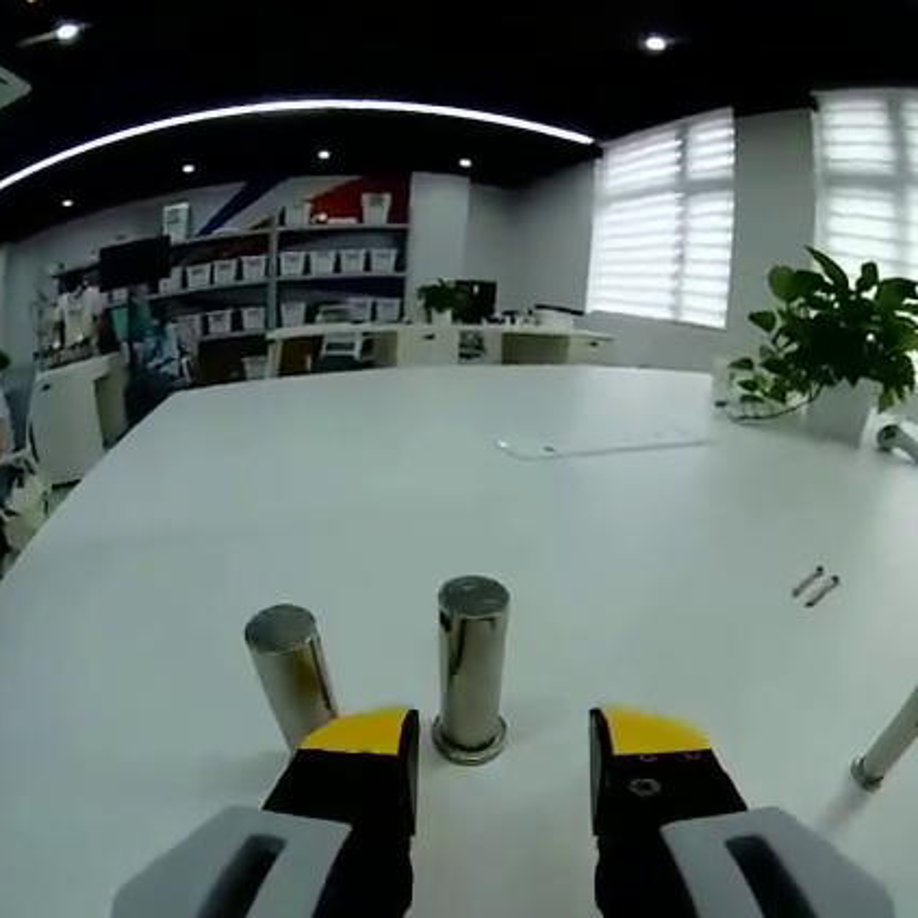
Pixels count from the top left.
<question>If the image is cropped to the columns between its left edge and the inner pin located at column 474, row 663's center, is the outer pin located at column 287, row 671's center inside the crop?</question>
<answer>yes</answer>
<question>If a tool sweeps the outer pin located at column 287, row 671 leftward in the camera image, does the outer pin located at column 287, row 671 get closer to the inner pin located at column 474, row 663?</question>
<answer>no</answer>
